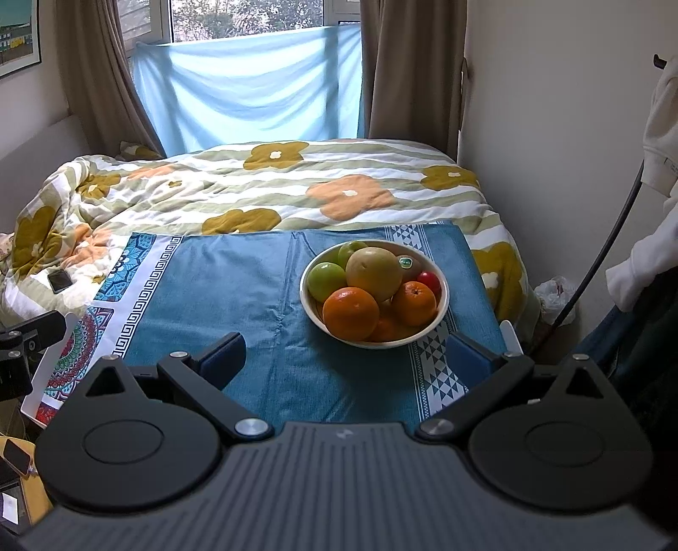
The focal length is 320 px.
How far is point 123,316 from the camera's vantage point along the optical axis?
41.4 centimetres

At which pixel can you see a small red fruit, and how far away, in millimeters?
[429,280], 428 millimeters

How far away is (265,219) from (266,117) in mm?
965

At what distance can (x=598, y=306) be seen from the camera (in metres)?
0.672

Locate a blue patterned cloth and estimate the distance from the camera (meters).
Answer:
[237, 296], 0.458 meters

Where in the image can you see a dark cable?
(604, 251)

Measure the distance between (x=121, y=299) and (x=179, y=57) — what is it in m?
1.570

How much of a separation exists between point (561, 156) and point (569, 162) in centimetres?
4.3

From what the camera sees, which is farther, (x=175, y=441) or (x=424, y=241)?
(x=424, y=241)

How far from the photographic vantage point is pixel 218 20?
122.7 cm

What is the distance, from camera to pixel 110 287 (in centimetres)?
45.9

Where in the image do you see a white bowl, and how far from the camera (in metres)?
(440, 313), 0.383 metres

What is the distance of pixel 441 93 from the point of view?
140.6 cm

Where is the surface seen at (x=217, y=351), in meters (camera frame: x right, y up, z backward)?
(-0.045, -0.032, -0.105)

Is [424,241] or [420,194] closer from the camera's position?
[424,241]

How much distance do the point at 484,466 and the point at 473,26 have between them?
1.662 metres

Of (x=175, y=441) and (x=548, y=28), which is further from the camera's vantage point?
(x=548, y=28)

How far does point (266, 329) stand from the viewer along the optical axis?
0.408 meters

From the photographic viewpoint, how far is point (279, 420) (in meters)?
0.308

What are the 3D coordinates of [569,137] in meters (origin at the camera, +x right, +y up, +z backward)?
(0.690, 0.379, -0.725)

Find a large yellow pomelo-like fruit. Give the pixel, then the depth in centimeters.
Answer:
(373, 274), 38.0 centimeters

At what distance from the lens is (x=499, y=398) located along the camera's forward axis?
0.066 metres
